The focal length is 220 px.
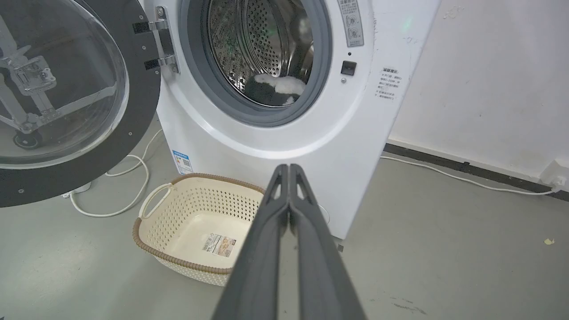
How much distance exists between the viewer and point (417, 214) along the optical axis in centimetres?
72.5

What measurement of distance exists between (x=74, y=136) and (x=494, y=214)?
3.893 ft

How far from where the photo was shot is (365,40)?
0.333 meters

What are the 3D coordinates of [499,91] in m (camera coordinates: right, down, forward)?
(0.724, -0.225, 0.694)

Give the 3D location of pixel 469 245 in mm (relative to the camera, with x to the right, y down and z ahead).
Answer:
(566, 264, 638)

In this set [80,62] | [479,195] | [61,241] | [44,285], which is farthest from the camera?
[479,195]

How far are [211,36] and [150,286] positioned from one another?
0.632 m

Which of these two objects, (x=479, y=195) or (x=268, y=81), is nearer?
(x=268, y=81)

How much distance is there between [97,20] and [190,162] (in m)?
0.437

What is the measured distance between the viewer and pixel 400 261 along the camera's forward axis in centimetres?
59.9

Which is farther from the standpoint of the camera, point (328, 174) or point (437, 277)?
point (437, 277)

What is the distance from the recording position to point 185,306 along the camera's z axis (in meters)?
0.496

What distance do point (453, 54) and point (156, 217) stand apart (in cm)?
102.7

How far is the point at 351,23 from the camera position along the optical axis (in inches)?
12.88

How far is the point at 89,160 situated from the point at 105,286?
34.8 cm

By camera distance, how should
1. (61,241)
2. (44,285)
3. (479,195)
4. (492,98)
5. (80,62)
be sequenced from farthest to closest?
1. (479,195)
2. (492,98)
3. (61,241)
4. (44,285)
5. (80,62)

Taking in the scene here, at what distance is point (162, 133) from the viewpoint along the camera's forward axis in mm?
1046

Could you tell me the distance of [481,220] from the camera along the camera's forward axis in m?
0.709

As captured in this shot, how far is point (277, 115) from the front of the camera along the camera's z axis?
48.1 cm

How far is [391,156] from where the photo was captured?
95.6 centimetres

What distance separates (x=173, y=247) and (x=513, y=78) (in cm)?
116.3

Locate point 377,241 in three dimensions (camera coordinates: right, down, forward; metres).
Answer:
(0.283, 0.250, 0.646)

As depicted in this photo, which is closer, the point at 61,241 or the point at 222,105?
the point at 222,105
